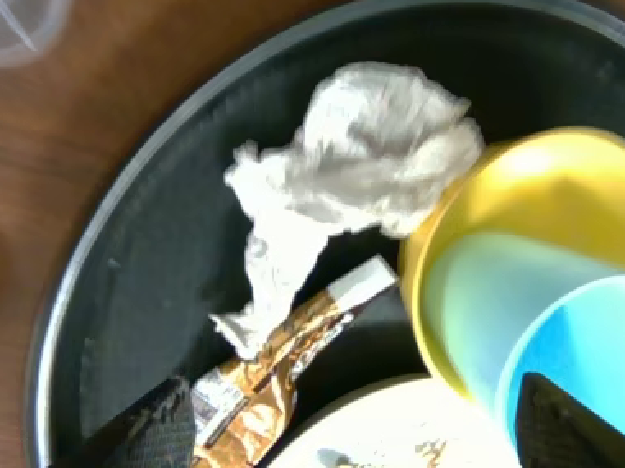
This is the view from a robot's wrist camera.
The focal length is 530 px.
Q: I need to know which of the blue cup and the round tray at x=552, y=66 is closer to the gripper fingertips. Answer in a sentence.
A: Go with the blue cup.
